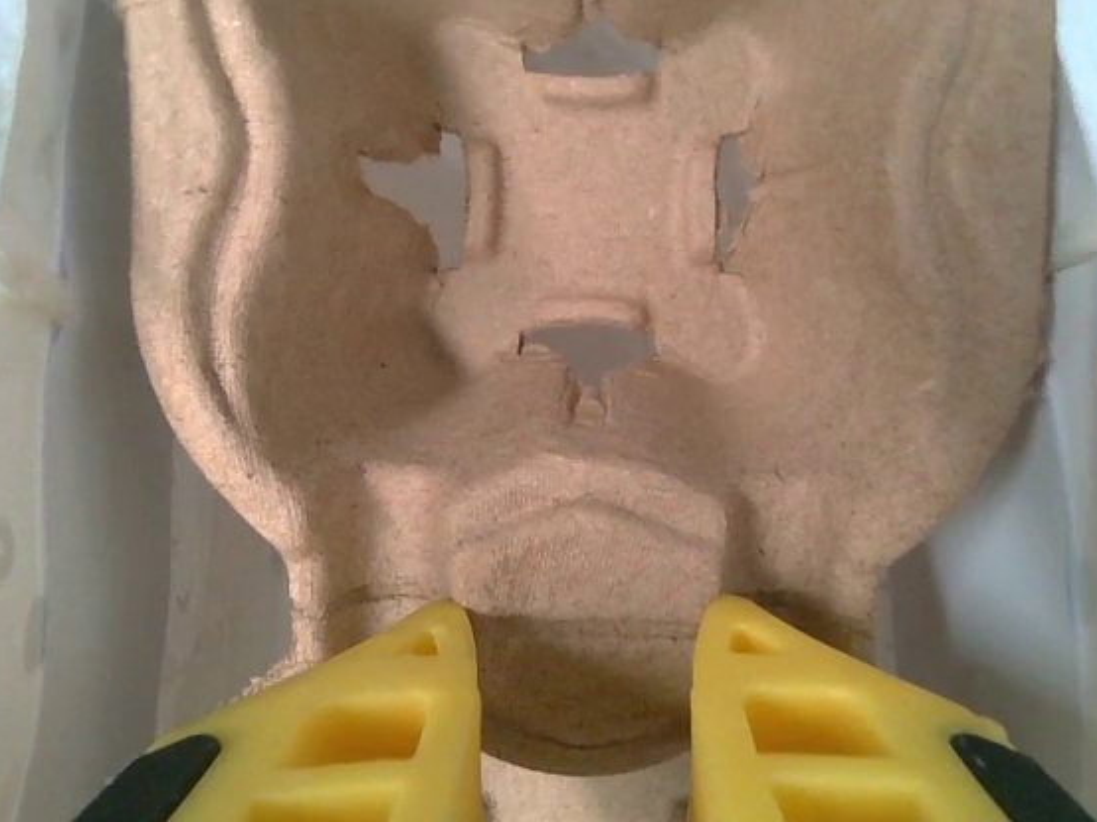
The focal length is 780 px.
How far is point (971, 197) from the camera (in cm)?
8.6
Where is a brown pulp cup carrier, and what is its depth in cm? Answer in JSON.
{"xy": [583, 268], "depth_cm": 12.9}
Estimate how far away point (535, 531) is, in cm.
8.8
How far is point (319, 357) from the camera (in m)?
0.099
